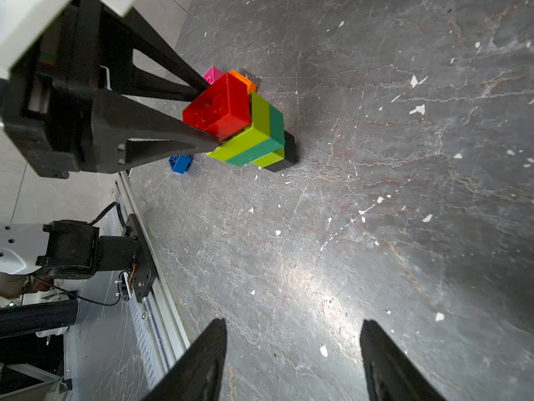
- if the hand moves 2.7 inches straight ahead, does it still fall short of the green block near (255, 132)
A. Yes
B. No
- A
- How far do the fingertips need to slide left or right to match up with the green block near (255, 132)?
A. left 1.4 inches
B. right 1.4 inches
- A
